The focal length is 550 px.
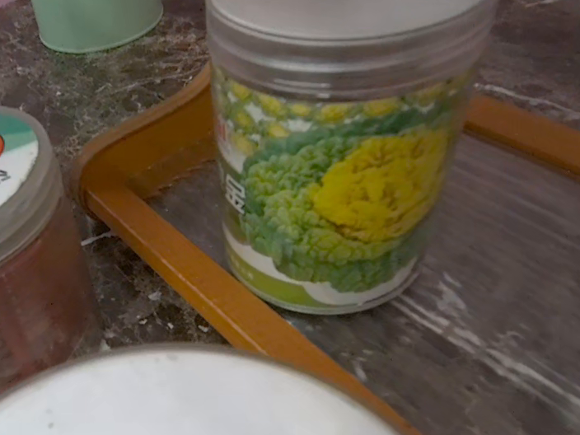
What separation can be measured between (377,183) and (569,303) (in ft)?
0.374

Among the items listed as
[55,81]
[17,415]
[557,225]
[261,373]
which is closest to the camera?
[17,415]

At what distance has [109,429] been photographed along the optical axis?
0.082 m

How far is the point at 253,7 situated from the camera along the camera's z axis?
17.6cm

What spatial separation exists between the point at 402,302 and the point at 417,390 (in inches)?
1.61

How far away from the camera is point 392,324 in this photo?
241mm

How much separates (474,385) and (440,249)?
6.9 cm

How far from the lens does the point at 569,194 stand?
0.996 feet

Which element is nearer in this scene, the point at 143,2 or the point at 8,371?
the point at 8,371

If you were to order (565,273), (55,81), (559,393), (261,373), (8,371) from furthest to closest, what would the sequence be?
1. (55,81)
2. (565,273)
3. (559,393)
4. (8,371)
5. (261,373)

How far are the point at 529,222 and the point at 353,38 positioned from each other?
0.524 ft

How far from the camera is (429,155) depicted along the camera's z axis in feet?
0.636

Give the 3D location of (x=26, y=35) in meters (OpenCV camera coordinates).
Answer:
(-0.231, -0.150, 0.474)

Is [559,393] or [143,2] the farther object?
[143,2]

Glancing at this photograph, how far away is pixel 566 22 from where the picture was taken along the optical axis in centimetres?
44.6

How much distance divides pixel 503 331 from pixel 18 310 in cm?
18.8

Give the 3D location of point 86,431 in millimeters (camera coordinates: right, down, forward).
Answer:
(-32, 32, 81)

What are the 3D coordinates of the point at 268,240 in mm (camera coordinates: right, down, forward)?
(-9, 8, 208)

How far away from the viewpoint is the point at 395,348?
0.231m

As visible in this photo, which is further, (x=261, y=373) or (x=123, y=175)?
(x=123, y=175)

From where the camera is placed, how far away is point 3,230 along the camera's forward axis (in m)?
0.160

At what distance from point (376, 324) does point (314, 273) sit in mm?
45

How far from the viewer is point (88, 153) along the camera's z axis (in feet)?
0.883
